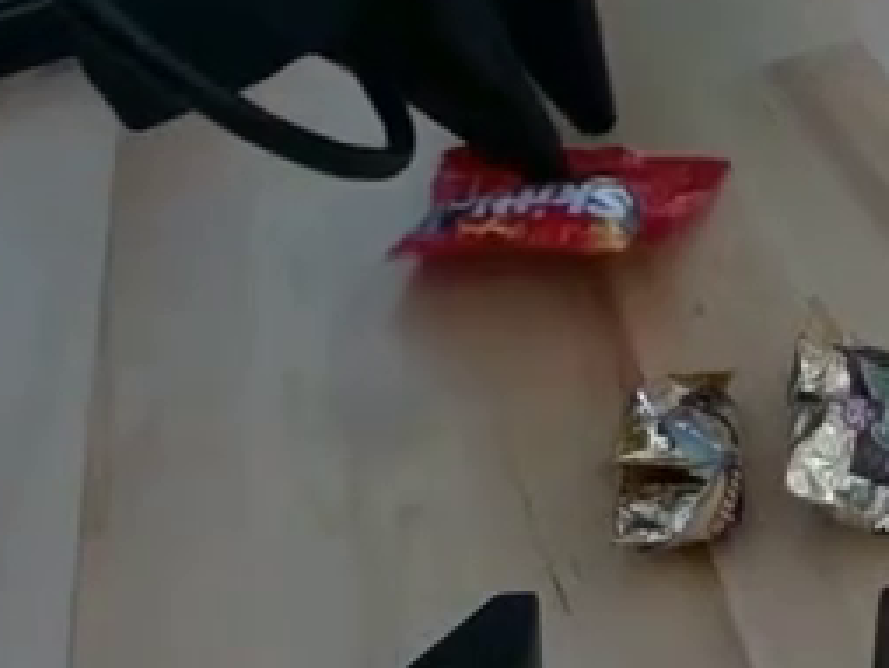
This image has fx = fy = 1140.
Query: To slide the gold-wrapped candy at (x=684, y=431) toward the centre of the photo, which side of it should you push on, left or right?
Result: right
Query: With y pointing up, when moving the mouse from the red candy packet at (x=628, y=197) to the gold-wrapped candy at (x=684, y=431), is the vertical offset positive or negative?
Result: negative
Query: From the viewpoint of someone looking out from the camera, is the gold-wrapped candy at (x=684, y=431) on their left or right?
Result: right
